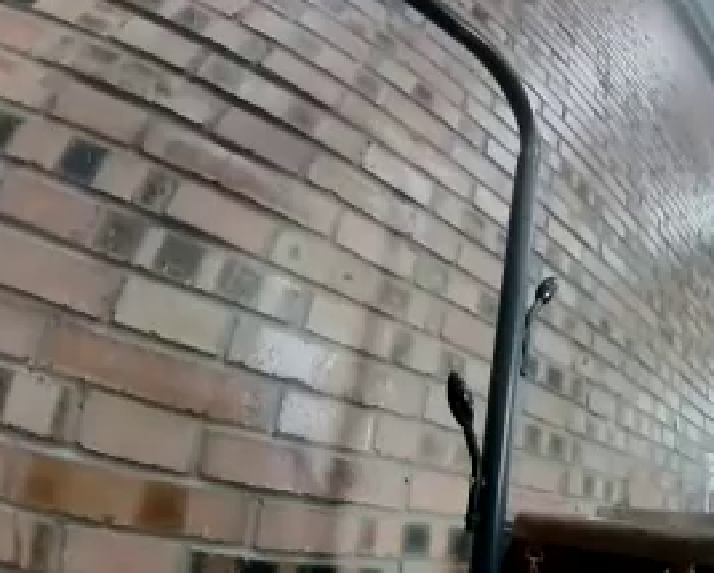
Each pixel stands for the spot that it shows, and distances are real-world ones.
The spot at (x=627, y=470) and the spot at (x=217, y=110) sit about 978 millimetres from each other.
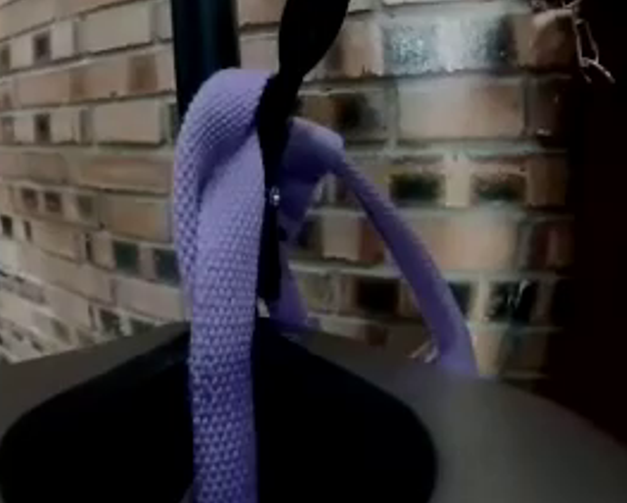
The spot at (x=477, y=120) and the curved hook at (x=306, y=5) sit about 263 millimetres from each other.
